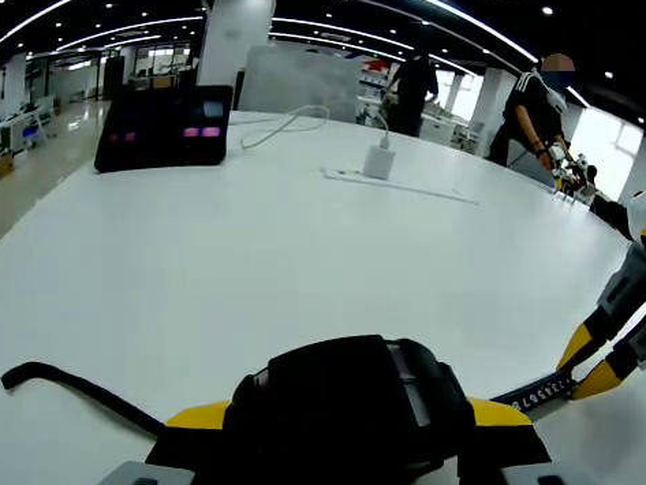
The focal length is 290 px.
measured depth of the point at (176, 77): 4252 millimeters
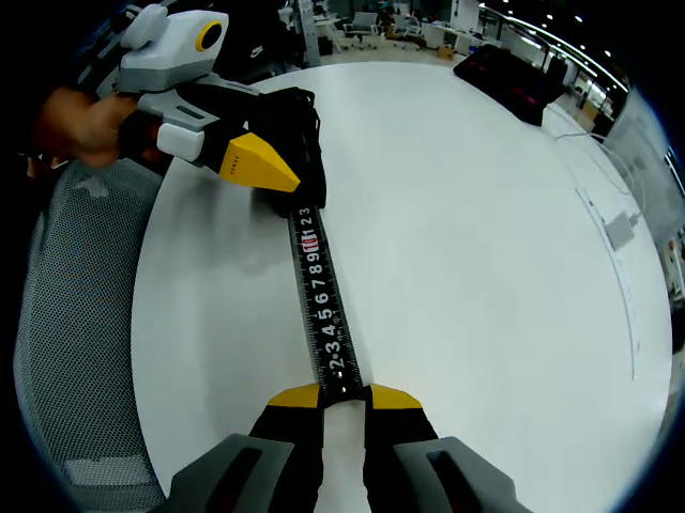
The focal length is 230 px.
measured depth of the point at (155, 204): 202 millimeters
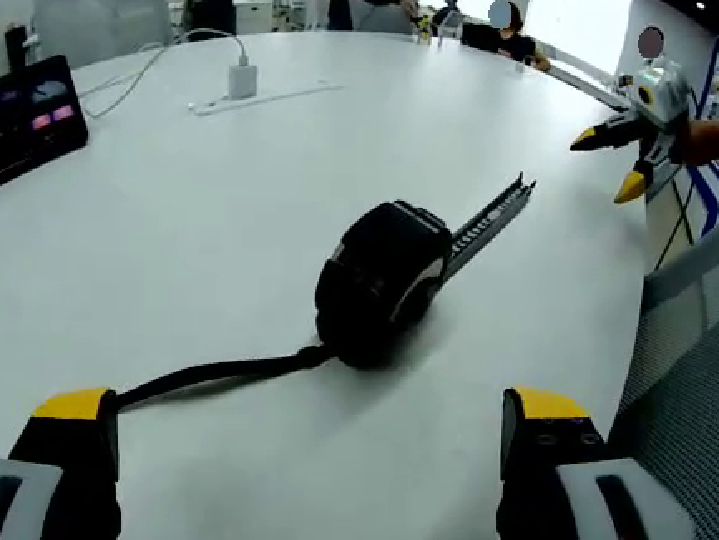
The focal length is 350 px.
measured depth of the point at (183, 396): 173 millimeters
